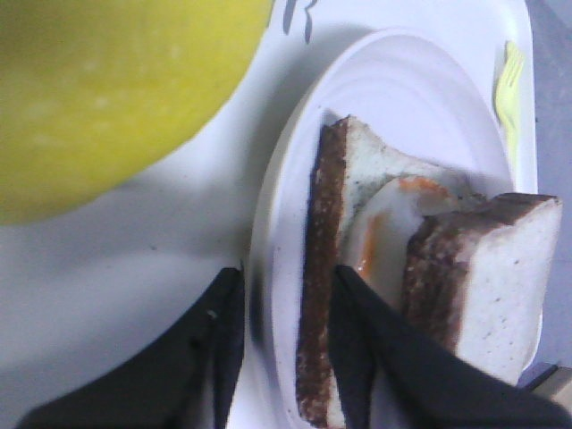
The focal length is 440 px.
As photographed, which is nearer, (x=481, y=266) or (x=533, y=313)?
(x=481, y=266)

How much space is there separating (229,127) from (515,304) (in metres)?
0.14

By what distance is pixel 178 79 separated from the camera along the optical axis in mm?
79

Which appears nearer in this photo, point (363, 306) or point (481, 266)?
point (363, 306)

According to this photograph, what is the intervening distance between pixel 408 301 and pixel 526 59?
29.1cm

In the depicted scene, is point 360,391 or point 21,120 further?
point 360,391

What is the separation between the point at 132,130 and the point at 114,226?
5.7 cm

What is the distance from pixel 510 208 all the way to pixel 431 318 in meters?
0.07

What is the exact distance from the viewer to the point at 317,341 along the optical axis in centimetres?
15.8

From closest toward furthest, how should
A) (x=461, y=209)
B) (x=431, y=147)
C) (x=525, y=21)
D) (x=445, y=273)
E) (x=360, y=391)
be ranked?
1. (x=360, y=391)
2. (x=445, y=273)
3. (x=461, y=209)
4. (x=431, y=147)
5. (x=525, y=21)

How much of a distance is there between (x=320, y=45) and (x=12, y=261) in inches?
5.77

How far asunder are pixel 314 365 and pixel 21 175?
0.389 feet

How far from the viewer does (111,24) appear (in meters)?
0.07

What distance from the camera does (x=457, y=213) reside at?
0.16 metres

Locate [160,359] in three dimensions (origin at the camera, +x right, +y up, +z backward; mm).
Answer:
(-21, -27, -73)

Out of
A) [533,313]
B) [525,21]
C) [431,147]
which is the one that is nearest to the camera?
[533,313]

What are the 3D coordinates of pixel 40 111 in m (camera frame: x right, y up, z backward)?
(-0.038, 0.013, -0.069)

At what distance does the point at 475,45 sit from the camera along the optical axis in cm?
30.7

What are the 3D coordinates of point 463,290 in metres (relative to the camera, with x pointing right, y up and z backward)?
(0.055, -0.030, -0.138)

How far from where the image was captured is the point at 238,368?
0.365 feet

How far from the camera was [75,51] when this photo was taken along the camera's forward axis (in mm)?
68

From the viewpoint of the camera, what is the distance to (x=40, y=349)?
0.369 ft

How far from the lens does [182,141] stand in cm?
9.1
